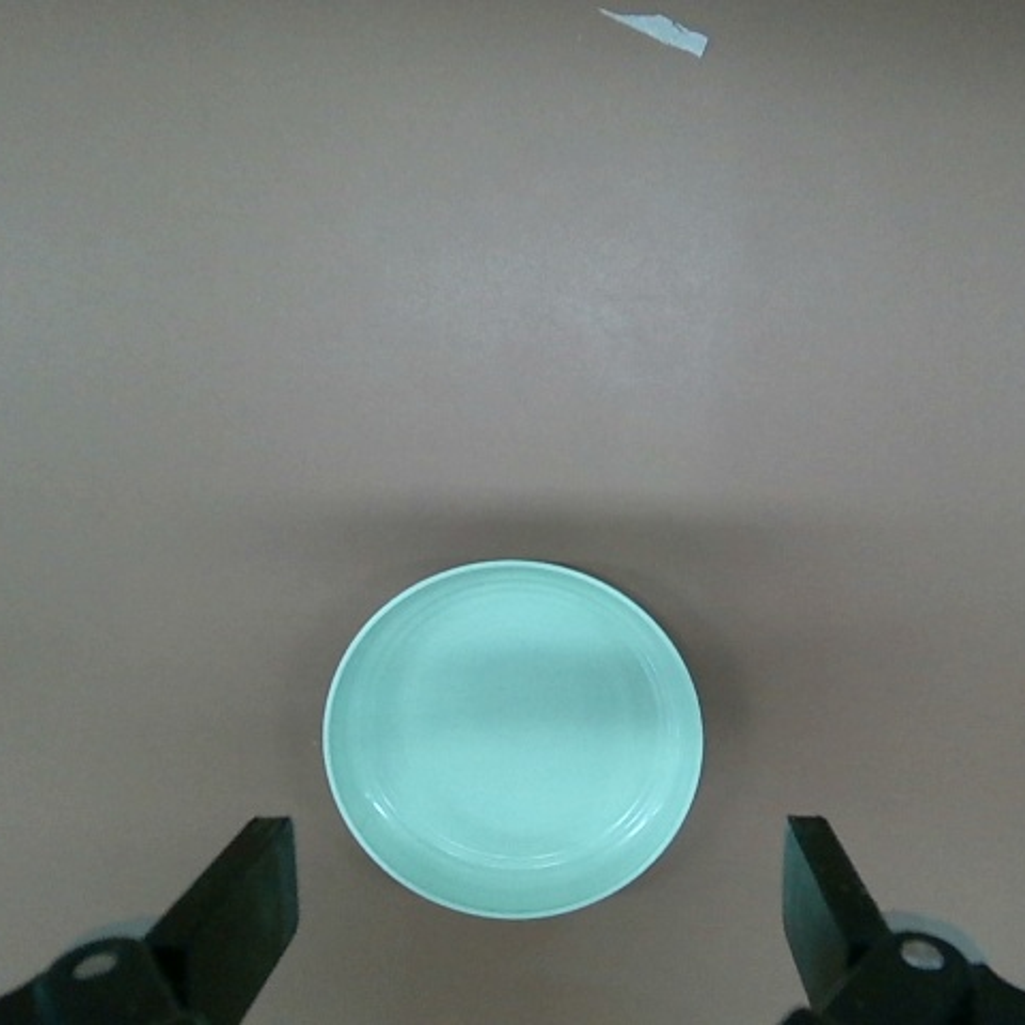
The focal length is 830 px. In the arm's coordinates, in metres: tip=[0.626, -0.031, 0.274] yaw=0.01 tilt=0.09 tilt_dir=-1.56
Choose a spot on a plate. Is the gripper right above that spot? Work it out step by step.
Plate: pixel (513, 724)
Going straight down, the gripper lands at: (574, 547)
Gap right in the picture ~ -0.036 m
Gap up in the picture ~ -0.097 m
Picture right, in the arm's axes = (cos(yaw), sin(yaw)) = (cos(0.01), sin(0.01)) = (1.000, 0.010)
Picture up, in the arm's axes = (-sin(yaw), cos(yaw)) = (-0.010, 1.000)
Move = gap right * picture right + gap up * picture up = -0.036 * (1.000, 0.010) + (-0.097) * (-0.010, 1.000) = (-0.035, -0.097) m
New position = tip + move = (0.626, -0.031) + (-0.035, -0.097) = (0.591, -0.128) m
Length of the move = sqrt((-0.035)**2 + (-0.097)**2) = 0.103 m
Lined up (within 0.02 m)? 0.103 >= 0.02, so no
